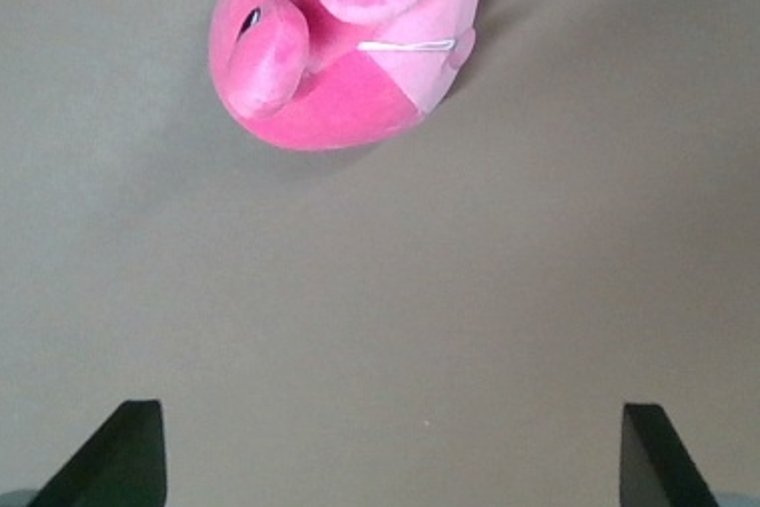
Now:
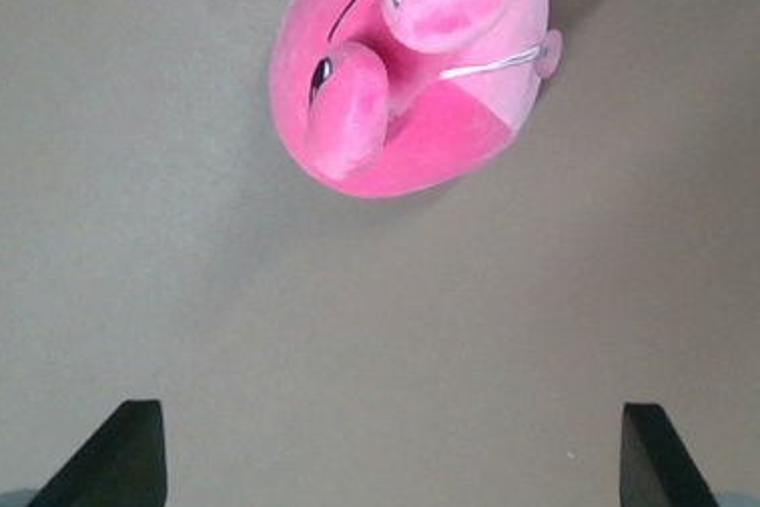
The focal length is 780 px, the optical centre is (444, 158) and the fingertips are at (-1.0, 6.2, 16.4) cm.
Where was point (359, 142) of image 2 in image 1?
[268, 86]
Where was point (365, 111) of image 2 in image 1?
[280, 60]
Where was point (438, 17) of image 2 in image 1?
out of view
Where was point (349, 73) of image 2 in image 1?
[273, 24]
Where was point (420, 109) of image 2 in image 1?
[335, 72]
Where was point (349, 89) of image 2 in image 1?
[269, 38]
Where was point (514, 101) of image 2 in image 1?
[423, 84]
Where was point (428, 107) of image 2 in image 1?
[343, 72]
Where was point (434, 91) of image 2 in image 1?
[350, 58]
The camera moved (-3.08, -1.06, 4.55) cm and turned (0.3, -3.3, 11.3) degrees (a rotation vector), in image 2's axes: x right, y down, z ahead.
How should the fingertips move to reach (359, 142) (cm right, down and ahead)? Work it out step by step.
Same point in image 1: (268, 86)
Lens distortion: small
Without the rotation = (268, 86) rotated by (-0.3, 3.3, -11.3) degrees = (304, 122)
Parallax in x = 304 − 359 = -55 px
Pixels from centre = 304 − 444 = -140 px
Depth = (focal length × move right − pixels from centre × move ahead) ÷ parallax = (780 × (-3.08) − (-140) × 4.55) ÷ (-55) = (-2402.4 − (-637)) ÷ (-55) = -1765.4 ÷ (-55) = 32.1 cm
Right of the camera = (x − centre x) × depth ÷ focal length = (359 − 444) × 32.1 ÷ 780 = -3.5 cm
Down from the camera = (y − centre y) × depth ÷ focal length = (142 − 158) × 32.1 ÷ 780 = -0.7 cm
From the fingertips = (right, down, depth) − fingertips = (-3.5, -0.7, 32.1) − (-1.0, 6.2, 16.4) = (-2.5, -6.9, 15.7) cm
Is that point where the fingertips would close? no
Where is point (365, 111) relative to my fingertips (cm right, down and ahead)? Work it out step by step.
Same point in image 1: (280, 60)
Lens distortion: small
Without the rotation = (280, 60) rotated by (-0.3, 3.3, -11.3) degrees = (311, 94)
Parallax in x = 311 − 365 = -54 px
Pixels from centre = 311 − 444 = -133 px
Depth = (focal length × move right − pixels from centre × move ahead) ÷ parallax = (780 × (-3.08) − (-133) × 4.55) ÷ (-54) = (-2402.4 − (-605.15)) ÷ (-54) = -1797.25 ÷ (-54) = 33.3 cm
Right of the camera = (x − centre x) × depth ÷ focal length = (365 − 444) × 33.3 ÷ 780 = -3.4 cm
Down from the camera = (y − centre y) × depth ÷ focal length = (111 − 158) × 33.3 ÷ 780 = -2.0 cm
From the fingertips = (right, down, depth) − fingertips = (-3.4, -2.0, 33.3) − (-1.0, 6.2, 16.4) = (-2.4, -8.2, 16.9) cm
Is that point where the fingertips would close? no
